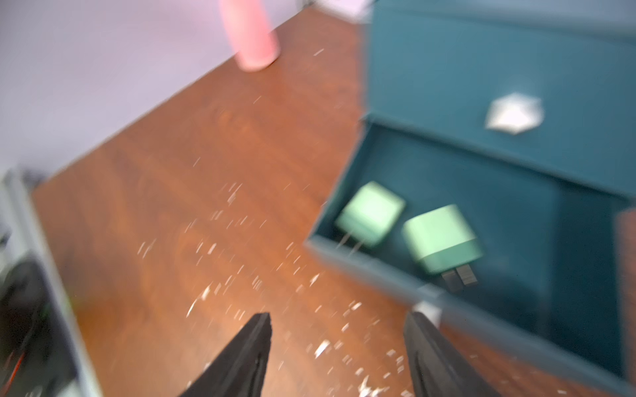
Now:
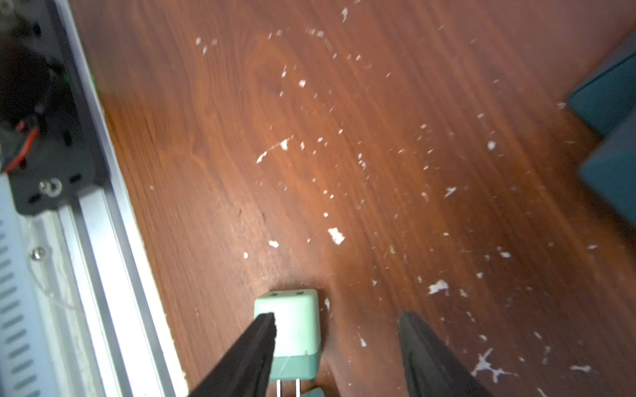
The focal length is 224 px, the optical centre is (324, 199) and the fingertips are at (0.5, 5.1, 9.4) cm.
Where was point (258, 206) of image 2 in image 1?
[193, 345]
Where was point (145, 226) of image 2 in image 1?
out of view
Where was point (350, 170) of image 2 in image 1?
[251, 291]
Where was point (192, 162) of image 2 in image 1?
[142, 332]
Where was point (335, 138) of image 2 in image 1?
[237, 275]
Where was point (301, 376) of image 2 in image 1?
out of view
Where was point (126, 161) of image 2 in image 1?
[92, 352]
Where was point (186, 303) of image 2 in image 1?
out of view
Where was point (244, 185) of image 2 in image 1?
[181, 334]
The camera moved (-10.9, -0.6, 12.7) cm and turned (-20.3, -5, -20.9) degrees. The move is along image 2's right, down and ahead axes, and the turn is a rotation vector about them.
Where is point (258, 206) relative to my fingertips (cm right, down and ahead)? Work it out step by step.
Same point in image 1: (193, 345)
Lens distortion: small
With the camera's turn undone = (193, 345) rotated by (20.3, 5, 20.9) degrees = (207, 205)
Parallax in x = 207 - 258 = -51 px
Pixels from centre = 207 - 324 = -117 px
Depth = (focal length · move right - pixels from centre · move ahead) / parallax = (224 · (-10.9) - (-117) · 12.7) / (-51) = (-2441.6 - (-1485.9)) / (-51) = -955.7 / (-51) = 18.7 cm
Right of the camera = (x - centre x) · depth / focal length = (258 - 324) · 18.7 / 224 = -5.5 cm
Down from the camera = (y - centre y) · depth / focal length = (206 - 199) · 18.7 / 224 = 0.6 cm
Offset = (right, down, depth) - fingertips = (-5.5, 0.6, 18.7) - (0.5, 5.1, 9.4) = (-6.0, -4.5, 9.3) cm
Between the fingers? no
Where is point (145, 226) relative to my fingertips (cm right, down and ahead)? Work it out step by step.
Same point in image 1: out of view, so can't triangulate
Depth by eye ≈ 18.7 cm
Right of the camera ≈ -15.1 cm
Down from the camera ≈ 2.1 cm
Offset = (right, down, depth) - fingertips = (-15.1, 2.1, 18.7) - (0.5, 5.1, 9.4) = (-15.6, -3.0, 9.3) cm
Between the fingers? no
